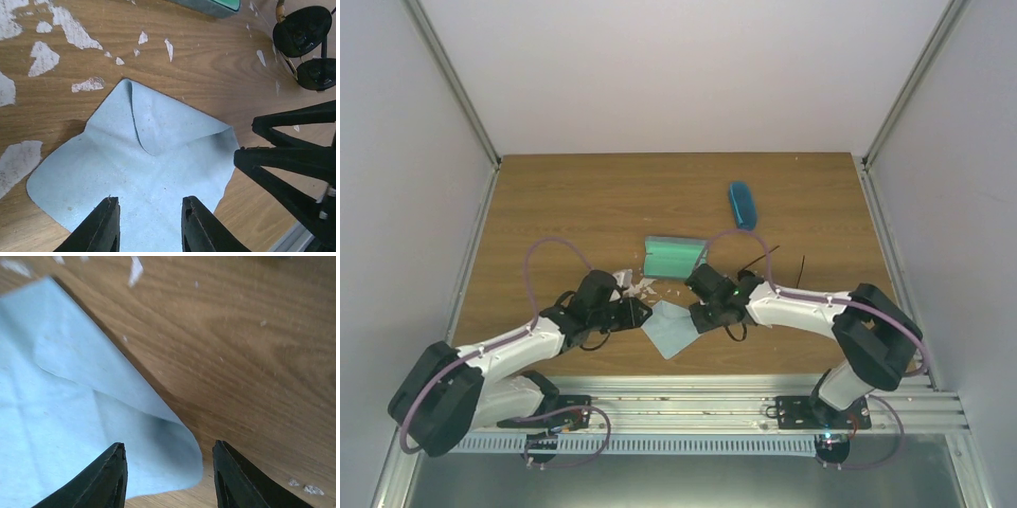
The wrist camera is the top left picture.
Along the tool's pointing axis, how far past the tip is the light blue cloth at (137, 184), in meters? 0.053 meters along the approach axis.
